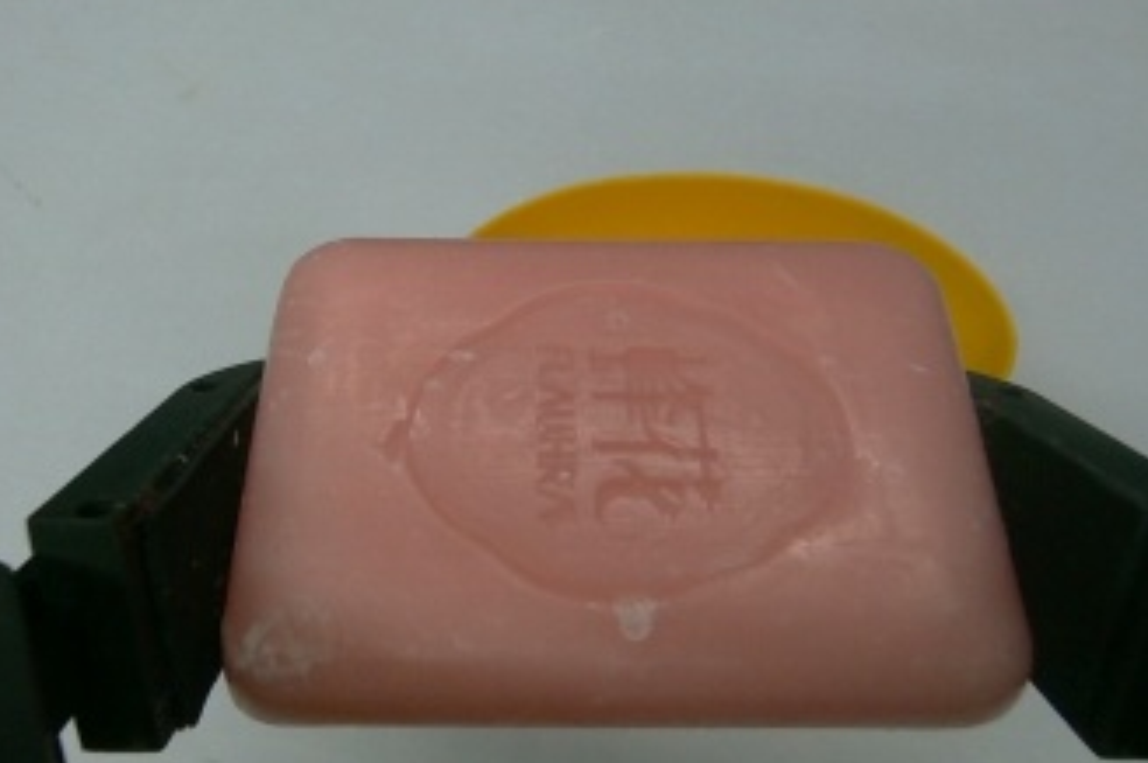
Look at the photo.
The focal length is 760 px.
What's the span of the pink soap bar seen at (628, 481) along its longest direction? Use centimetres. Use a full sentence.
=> Judging from the image, the pink soap bar seen at (628, 481) is about 7.3 cm long.
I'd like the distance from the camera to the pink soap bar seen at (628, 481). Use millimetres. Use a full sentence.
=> Relative to the camera, the pink soap bar seen at (628, 481) sits at a depth of 73 mm.
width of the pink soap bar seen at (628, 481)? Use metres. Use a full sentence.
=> The estimated width of the pink soap bar seen at (628, 481) is 0.048 m.
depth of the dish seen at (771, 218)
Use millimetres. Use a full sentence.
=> Measured from the camera, the dish seen at (771, 218) is 184 mm away.
